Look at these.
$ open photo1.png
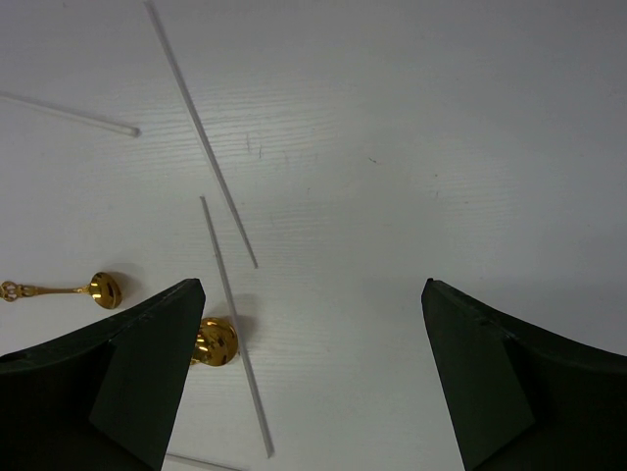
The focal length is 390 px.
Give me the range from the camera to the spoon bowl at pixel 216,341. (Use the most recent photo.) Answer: 30.7cm
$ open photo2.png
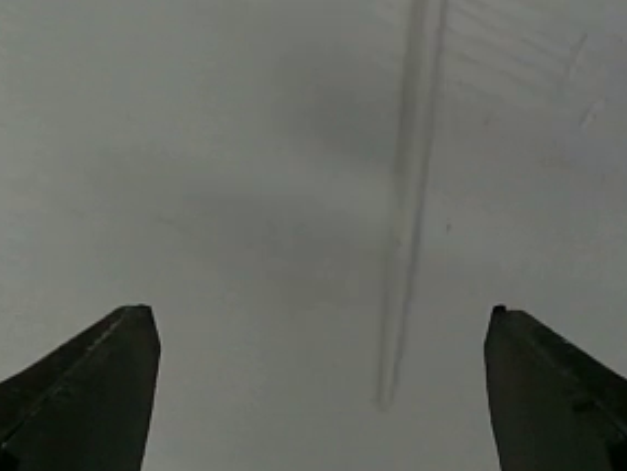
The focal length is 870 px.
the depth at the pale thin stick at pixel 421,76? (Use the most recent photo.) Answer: 20.5cm
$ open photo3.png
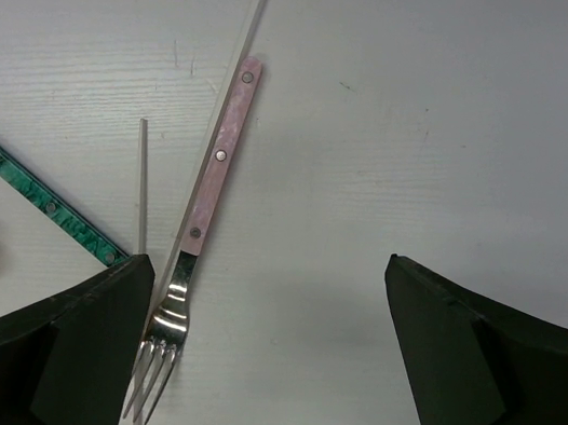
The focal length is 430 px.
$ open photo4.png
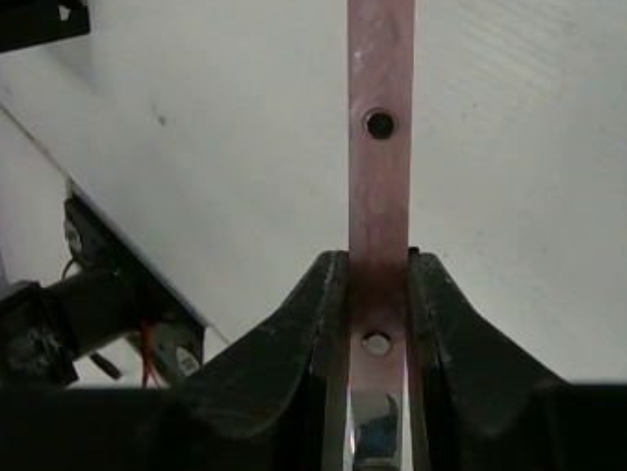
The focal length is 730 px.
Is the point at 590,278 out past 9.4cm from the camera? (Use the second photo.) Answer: yes
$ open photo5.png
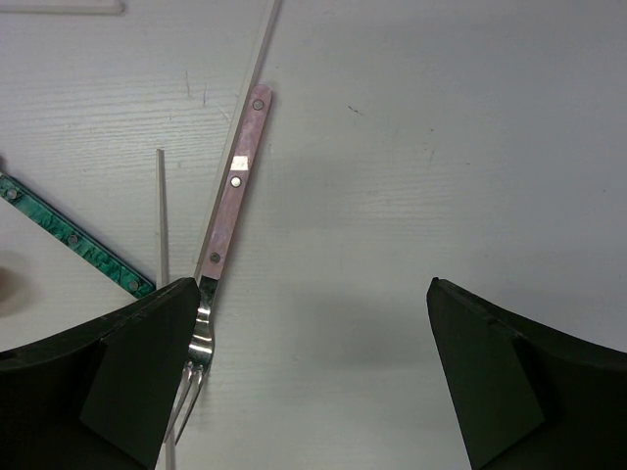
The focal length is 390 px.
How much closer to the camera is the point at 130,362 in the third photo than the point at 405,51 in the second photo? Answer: 7.7cm
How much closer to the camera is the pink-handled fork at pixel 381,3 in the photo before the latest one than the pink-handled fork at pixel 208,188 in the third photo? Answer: 12.2cm
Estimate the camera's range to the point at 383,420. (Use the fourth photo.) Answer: 14.3cm
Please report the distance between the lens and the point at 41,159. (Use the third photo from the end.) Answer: 24.9cm
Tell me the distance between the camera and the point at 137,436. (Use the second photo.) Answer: 13.6cm
